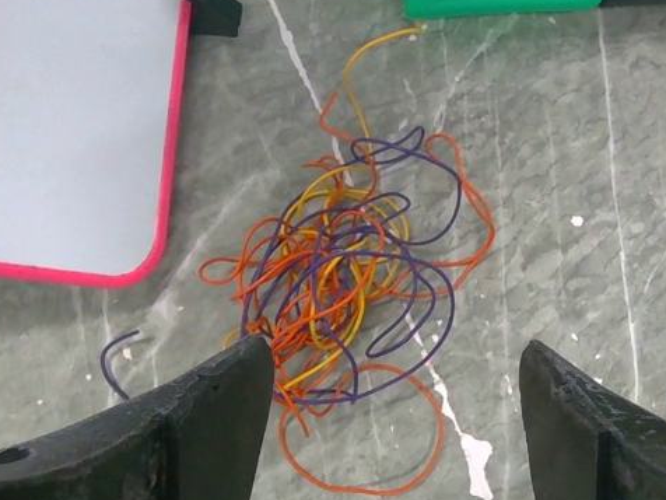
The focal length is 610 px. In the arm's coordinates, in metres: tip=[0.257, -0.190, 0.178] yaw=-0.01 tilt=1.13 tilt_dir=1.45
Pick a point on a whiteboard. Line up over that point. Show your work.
Whiteboard: at (7, 37)
Spot straight below the gripper: (332, 382)
Offset right in the image ≈ -0.141 m
Offset up in the image ≈ 0.130 m
Image right, in the arm's axes = (cos(yaw), sin(yaw)) = (cos(-0.01), sin(-0.01)) = (1.000, -0.010)
Image up, in the arm's axes = (-sin(yaw), cos(yaw)) = (0.010, 1.000)
Move = offset right × image right + offset up × image up = -0.141 × (1.000, -0.010) + 0.130 × (0.010, 1.000) = (-0.140, 0.131) m
Goal = tip + move = (0.257, -0.190) + (-0.140, 0.131) = (0.117, -0.059) m
Distance to move = √((-0.140)² + 0.131²) = 0.192 m
Lined up before the move (within 0.02 m)? 0.192 ≥ 0.02, so no
